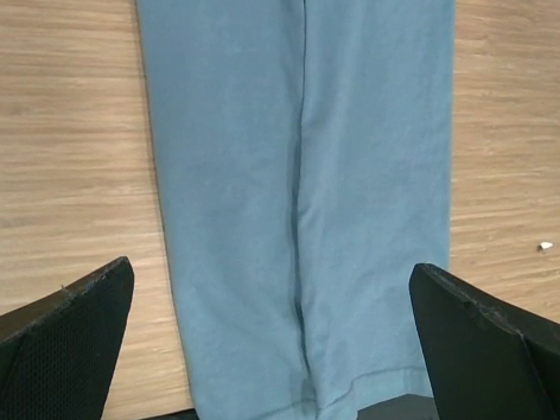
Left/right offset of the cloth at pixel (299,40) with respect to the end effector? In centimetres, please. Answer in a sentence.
The arm's lateral step to align the jaws with the cloth at pixel (299,40) is 1.5 centimetres right.
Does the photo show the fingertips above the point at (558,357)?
Yes.
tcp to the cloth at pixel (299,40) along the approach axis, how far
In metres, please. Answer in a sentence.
Measured along the approach axis, the fingertips are short of the cloth at pixel (299,40) by 0.226 metres.
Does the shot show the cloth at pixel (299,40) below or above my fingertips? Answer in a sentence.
In the shot, the cloth at pixel (299,40) is above the fingertips.
